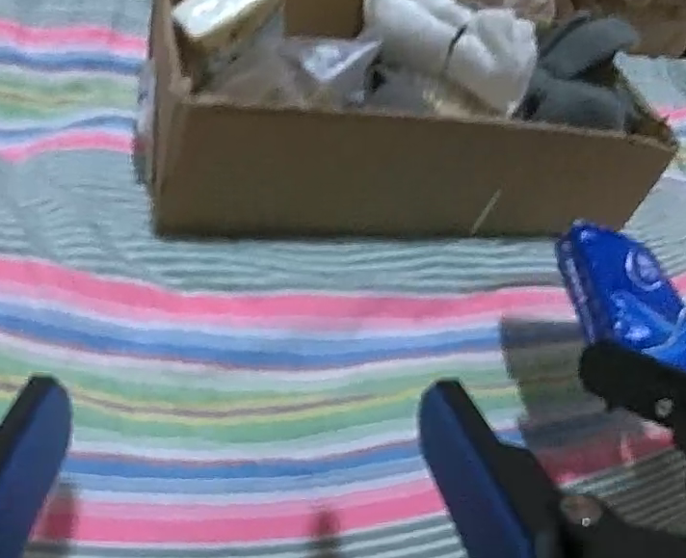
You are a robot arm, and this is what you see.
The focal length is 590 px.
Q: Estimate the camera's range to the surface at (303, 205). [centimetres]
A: 22.7 cm.
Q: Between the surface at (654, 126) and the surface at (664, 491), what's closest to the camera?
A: The surface at (664, 491).
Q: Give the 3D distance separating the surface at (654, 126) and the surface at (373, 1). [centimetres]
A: 16.7 cm.
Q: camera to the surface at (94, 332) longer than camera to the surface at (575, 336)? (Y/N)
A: N.
